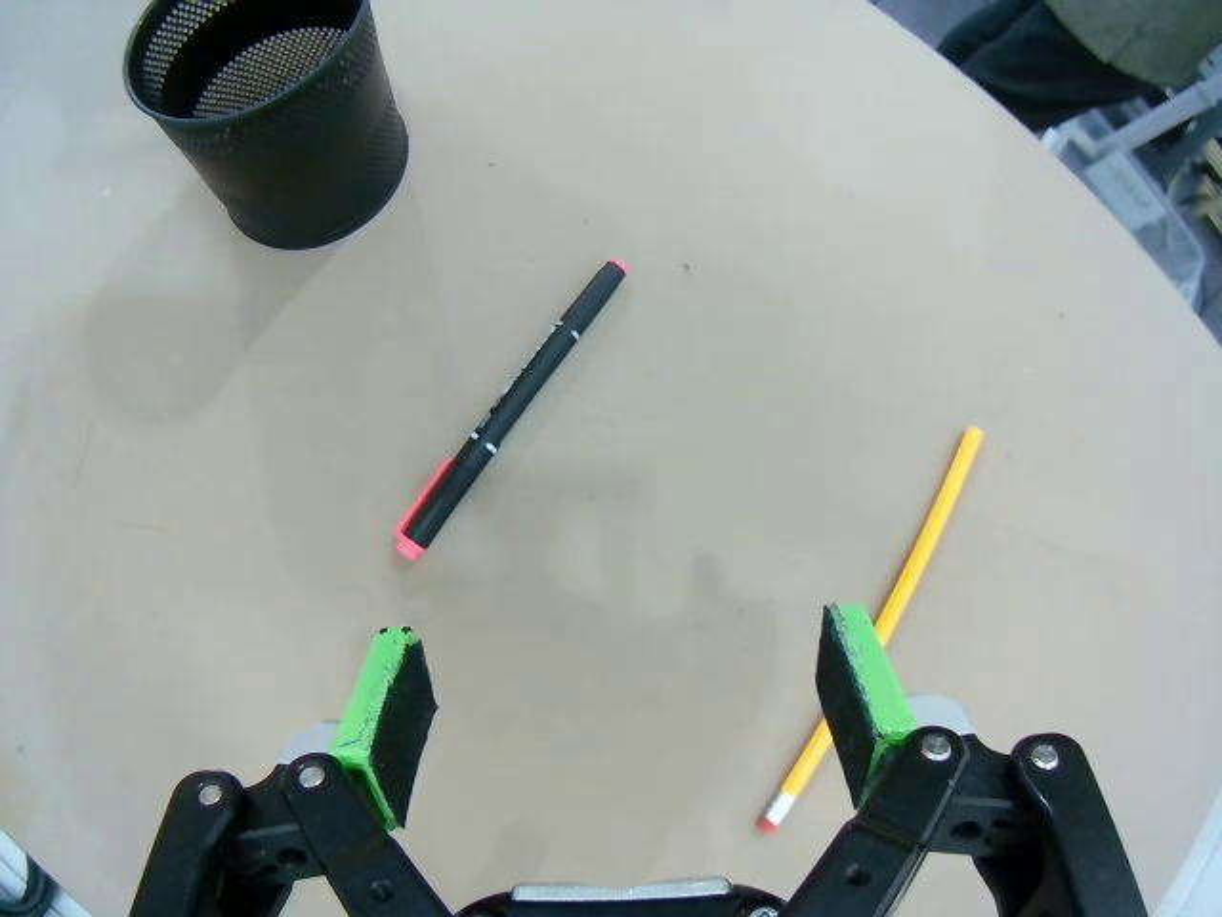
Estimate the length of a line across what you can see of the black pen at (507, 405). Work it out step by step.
Physical size ≈ 13.0 cm
Opposite edges: (400, 553), (613, 261)
Size in pixels = √((613 − 400)² + (553 − 261)²) = 361 px
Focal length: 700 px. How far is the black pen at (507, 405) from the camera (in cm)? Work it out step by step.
Distance from the camera = focal length × physical size ÷ size in pixels = 700 × 13.0 ÷ 361 = 25.2 cm
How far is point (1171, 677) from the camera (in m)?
0.282
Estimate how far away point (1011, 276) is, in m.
0.284
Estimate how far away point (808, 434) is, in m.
0.262
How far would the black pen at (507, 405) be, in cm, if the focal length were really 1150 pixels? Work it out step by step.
Distance from the camera = focal length × physical size ÷ size in pixels = 1150 × 13.0 ÷ 361 = 41.4 cm
